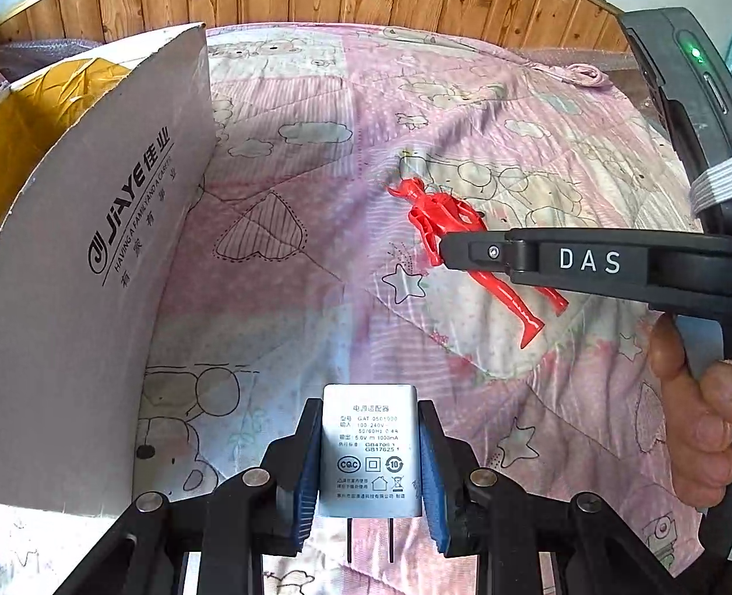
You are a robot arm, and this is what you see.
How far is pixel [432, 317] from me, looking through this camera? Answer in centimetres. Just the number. 21.2
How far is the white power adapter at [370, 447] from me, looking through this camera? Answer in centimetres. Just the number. 9.6
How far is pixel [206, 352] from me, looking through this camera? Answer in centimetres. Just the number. 18.3
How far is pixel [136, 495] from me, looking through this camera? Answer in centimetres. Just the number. 13.3
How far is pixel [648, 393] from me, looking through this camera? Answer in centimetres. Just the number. 19.8
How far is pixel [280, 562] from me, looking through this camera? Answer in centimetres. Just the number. 12.6
